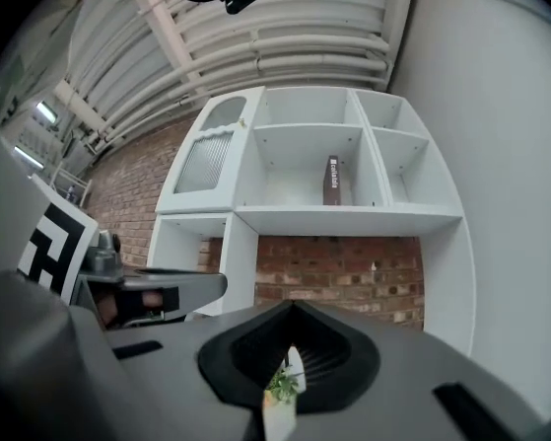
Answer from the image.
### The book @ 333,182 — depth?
Looks like 45.1 cm.

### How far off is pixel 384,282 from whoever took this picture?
Around 50.0 cm.

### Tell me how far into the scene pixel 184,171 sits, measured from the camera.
Pixel 184,171 sits about 47.4 cm away.

